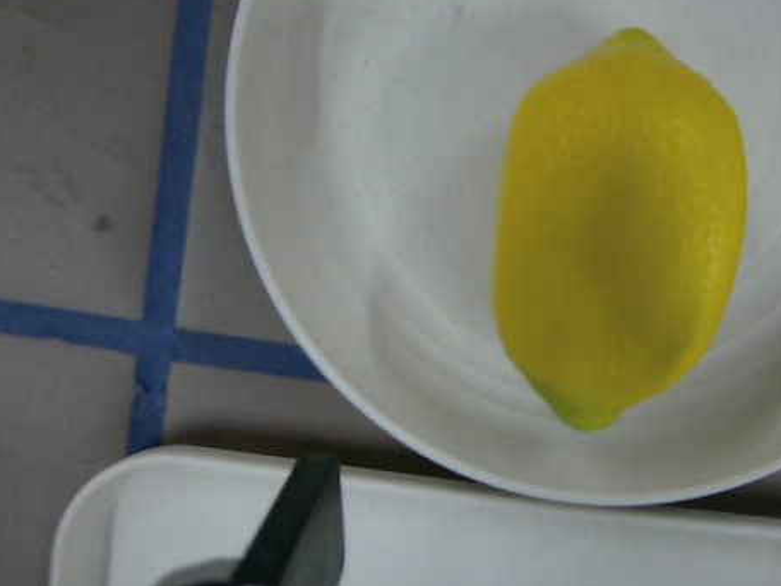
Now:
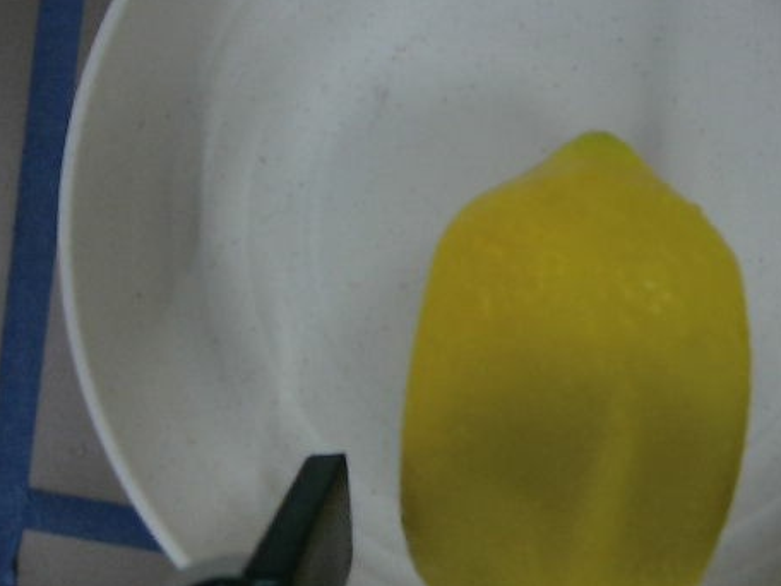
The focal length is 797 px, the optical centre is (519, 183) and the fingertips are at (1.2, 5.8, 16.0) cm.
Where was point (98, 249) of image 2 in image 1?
[252, 125]
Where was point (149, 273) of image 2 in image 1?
[284, 147]
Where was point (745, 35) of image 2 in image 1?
out of view
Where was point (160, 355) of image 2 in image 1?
[293, 211]
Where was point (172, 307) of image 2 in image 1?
[300, 175]
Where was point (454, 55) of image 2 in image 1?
out of view
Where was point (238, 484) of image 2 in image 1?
[352, 311]
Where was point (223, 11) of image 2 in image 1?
out of view
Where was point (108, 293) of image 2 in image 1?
[259, 160]
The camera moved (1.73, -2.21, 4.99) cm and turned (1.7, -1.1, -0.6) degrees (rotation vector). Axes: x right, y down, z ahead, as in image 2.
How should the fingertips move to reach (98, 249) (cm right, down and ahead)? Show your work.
Same point in image 1: (252, 125)
Lens distortion: small
With the camera's turn undone = (252, 125) rotated by (-1.7, 1.1, 0.6) degrees = (270, 146)
Parallax in x = 270 - 98 = 172 px
Pixels from centre = 270 - 519 = -249 px
Depth = (focal length * move right - pixels from centre * move ahead) / parallax = (797 * 1.73 - (-249) * 4.99) / 172 = (1378.81 - (-1242.51)) / 172 = 2621.32 / 172 = 15.2 cm
Right of the camera = (x - centre x) * depth / focal length = (98 - 519) * 15.2 / 797 = -8.0 cm
Down from the camera = (y - centre y) * depth / focal length = (249 - 183) * 15.2 / 797 = 1.3 cm
Offset = (right, down, depth) - fingertips = (-8.0, 1.3, 15.2) - (1.2, 5.8, 16.0) = (-9.2, -4.5, -0.8) cm
Between the fingers? no
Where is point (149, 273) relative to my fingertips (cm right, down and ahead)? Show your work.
Same point in image 1: (284, 147)
Lens distortion: small
With the camera's turn undone = (284, 147) rotated by (-1.7, 1.1, 0.6) degrees = (301, 168)
Parallax in x = 301 - 149 = 152 px
Pixels from centre = 301 - 519 = -218 px
Depth = (focal length * move right - pixels from centre * move ahead) / parallax = (797 * 1.73 - (-218) * 4.99) / 152 = (1378.81 - (-1087.82)) / 152 = 2466.63 / 152 = 16.2 cm
Right of the camera = (x - centre x) * depth / focal length = (149 - 519) * 16.2 / 797 = -7.5 cm
Down from the camera = (y - centre y) * depth / focal length = (273 - 183) * 16.2 / 797 = 1.8 cm
Offset = (right, down, depth) - fingertips = (-7.5, 1.8, 16.2) - (1.2, 5.8, 16.0) = (-8.7, -4.0, 0.2) cm
Between the fingers? no
